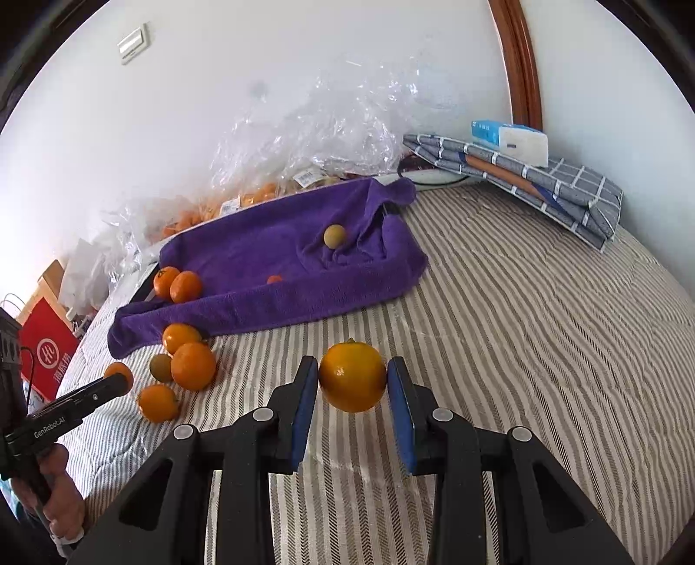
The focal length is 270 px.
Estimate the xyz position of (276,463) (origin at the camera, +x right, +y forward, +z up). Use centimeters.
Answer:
(-2.2, 6.4, -4.8)

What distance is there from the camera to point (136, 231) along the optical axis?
35.1cm

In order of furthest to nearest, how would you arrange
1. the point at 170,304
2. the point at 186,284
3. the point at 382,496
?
the point at 170,304 > the point at 186,284 > the point at 382,496

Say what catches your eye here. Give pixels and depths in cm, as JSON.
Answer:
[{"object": "striped bedcover", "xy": [543, 347], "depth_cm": 14.6}, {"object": "yellower orange", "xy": [352, 376], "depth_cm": 11.1}]

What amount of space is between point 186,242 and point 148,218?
12.3 centimetres

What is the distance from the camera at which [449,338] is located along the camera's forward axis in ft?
0.570

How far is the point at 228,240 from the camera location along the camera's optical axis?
0.366m

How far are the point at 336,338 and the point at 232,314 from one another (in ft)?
0.302

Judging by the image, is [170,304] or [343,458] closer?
[343,458]

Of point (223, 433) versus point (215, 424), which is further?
point (215, 424)

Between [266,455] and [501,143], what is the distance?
1.401 feet

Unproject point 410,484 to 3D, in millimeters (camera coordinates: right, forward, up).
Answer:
(29, 110, -97)

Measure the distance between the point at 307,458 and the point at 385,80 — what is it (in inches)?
15.85

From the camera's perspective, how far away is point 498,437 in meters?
0.069

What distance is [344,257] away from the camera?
257 millimetres

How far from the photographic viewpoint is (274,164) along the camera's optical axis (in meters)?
0.442

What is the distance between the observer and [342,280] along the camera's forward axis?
194mm

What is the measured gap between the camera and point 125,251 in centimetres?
36.5
